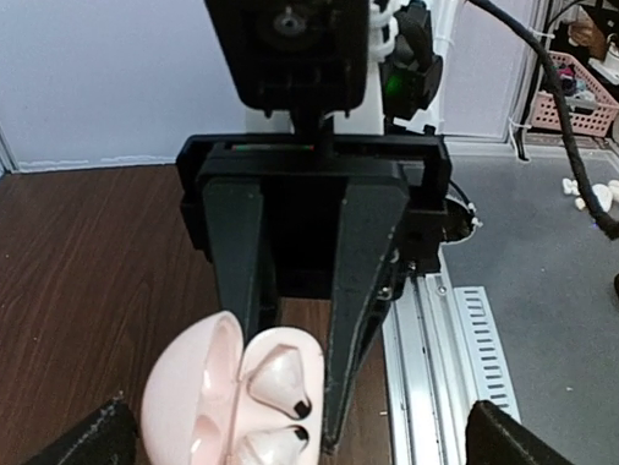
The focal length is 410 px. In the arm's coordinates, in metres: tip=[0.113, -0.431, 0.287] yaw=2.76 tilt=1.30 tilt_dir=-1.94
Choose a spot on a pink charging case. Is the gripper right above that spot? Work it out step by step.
Pink charging case: pixel (213, 435)
Spot straight below the gripper: (300, 428)
Error right in the image ≈ -0.018 m
Error up in the image ≈ -0.007 m
Image right, in the arm's axes = (cos(yaw), sin(yaw)) = (cos(2.76), sin(2.76)) = (-0.928, 0.372)
Image up, in the arm's axes = (-sin(yaw), cos(yaw)) = (-0.372, -0.928)
Move = error right × image right + error up × image up = -0.018 × (-0.928, 0.372) + (-0.007) × (-0.372, -0.928) = (0.019, 0.000) m
Goal = tip + move = (0.113, -0.431) + (0.019, 0.000) = (0.132, -0.431) m
Distance to move = √(0.019² + 0.000²) = 0.019 m
Lined up (within 0.02 m)? 0.019 < 0.02, so yes
